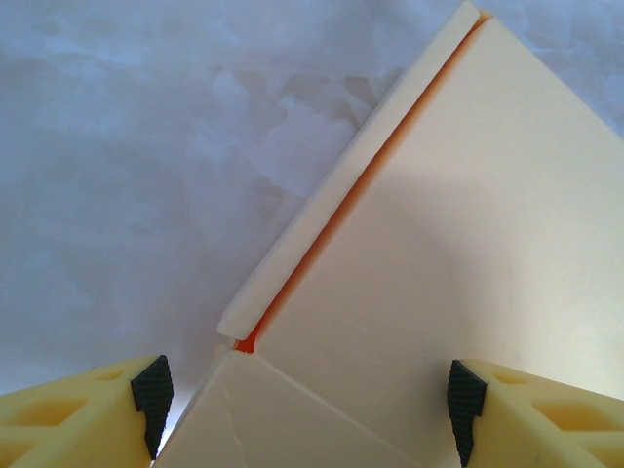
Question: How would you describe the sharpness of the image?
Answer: Slightly soft and blurry

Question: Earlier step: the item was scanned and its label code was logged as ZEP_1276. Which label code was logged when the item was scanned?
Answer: ZEP_1276

Question: Which side of the fingers is the cream paper box located at (439, 244) on, and how far over?
Answer: 3.2 centimeters to the right

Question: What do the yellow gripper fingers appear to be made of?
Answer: They seem to be made of plastic, with dark textured pads on the inner faces.

Question: how far in front of the tool tip is the cream paper box located at (439, 244), along the approach
Answer: 1.5 centimeters

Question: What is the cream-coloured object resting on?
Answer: A pale, mottled, marble-like surface

